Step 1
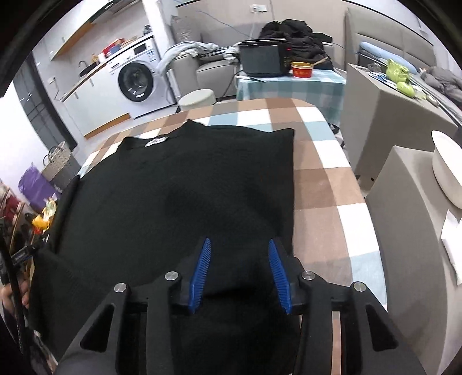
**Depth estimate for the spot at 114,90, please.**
about 133.6 cm

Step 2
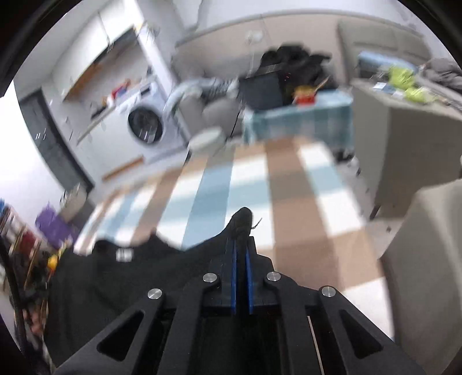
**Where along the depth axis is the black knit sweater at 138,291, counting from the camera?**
about 16.4 cm

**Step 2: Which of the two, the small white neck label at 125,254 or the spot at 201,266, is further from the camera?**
the small white neck label at 125,254

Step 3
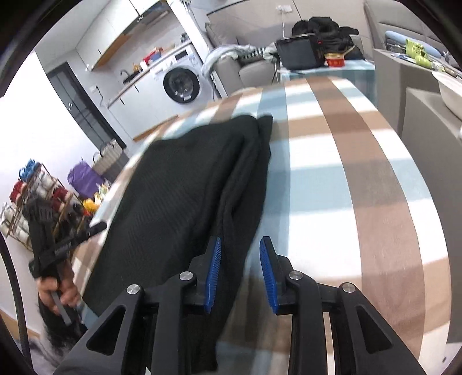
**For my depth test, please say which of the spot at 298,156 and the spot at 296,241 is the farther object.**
the spot at 298,156

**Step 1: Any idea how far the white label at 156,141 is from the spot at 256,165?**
about 24.2 cm

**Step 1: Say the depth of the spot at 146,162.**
about 28.6 cm

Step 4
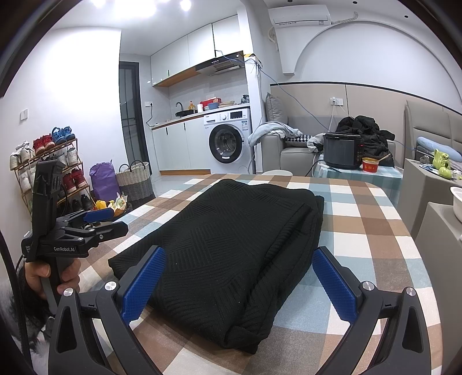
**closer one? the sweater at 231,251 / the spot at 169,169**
the sweater at 231,251

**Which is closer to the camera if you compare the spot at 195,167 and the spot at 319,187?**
the spot at 319,187

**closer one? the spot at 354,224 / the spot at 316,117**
the spot at 354,224

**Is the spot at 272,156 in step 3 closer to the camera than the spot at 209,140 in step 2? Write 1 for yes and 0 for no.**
1

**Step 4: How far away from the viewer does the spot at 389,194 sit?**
about 76.1 cm

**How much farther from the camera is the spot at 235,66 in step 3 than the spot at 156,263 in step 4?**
117.9 cm

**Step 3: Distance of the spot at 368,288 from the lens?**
about 8.9 cm

